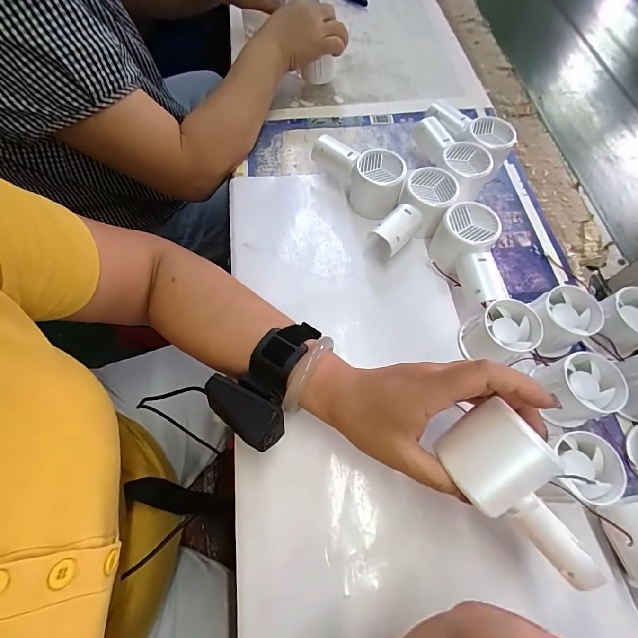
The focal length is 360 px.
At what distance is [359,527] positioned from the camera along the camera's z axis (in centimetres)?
29.2

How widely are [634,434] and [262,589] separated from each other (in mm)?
341

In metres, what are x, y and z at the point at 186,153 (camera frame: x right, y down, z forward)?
(-0.151, -0.189, 0.399)

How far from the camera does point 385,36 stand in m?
0.588

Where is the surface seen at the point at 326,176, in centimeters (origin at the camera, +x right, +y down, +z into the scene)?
(0.9, -18.3, 45.0)

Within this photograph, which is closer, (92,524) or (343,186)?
(92,524)

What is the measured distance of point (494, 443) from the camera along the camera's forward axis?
0.225 metres

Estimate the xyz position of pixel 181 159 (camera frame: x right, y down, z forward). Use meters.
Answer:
(-0.156, -0.182, 0.399)

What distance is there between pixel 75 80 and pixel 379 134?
0.354 meters

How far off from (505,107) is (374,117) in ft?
0.645

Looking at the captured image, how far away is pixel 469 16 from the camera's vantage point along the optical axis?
61.2 centimetres

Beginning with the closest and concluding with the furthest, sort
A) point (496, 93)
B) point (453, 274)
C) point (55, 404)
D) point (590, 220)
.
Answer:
point (55, 404) < point (453, 274) < point (590, 220) < point (496, 93)

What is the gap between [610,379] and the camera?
0.305m

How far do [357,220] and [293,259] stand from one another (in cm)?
9.5

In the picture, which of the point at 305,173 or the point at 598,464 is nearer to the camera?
the point at 598,464

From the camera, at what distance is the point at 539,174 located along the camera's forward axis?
46.2 cm

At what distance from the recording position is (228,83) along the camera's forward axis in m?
0.408

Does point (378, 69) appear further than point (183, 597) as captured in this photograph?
Yes

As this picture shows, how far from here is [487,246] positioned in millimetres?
351

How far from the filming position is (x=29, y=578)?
0.592 feet

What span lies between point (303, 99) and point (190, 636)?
0.687 m

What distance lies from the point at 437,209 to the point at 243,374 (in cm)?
25.6

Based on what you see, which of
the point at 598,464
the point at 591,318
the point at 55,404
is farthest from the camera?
the point at 591,318
